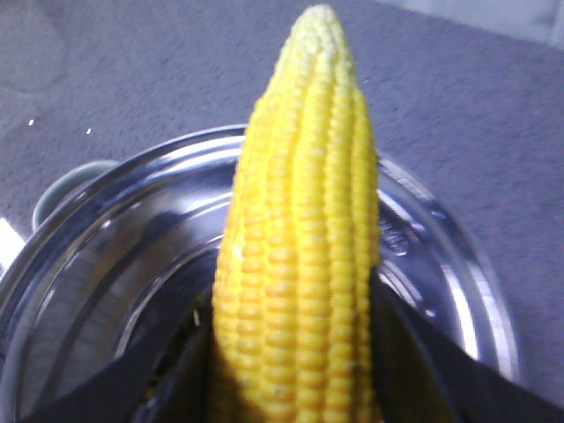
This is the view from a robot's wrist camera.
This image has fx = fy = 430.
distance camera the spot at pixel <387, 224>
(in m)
0.217 meters
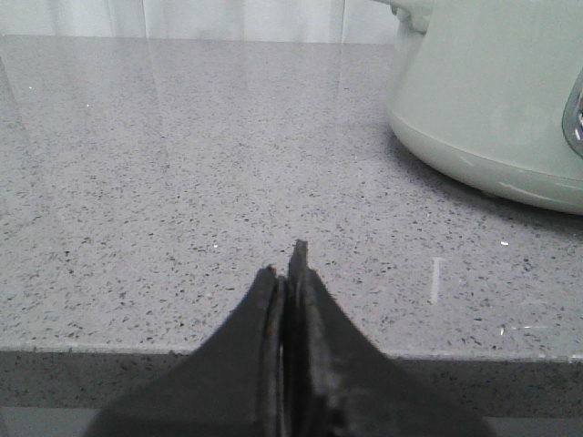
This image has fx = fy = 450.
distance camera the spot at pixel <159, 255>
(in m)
0.234 meters
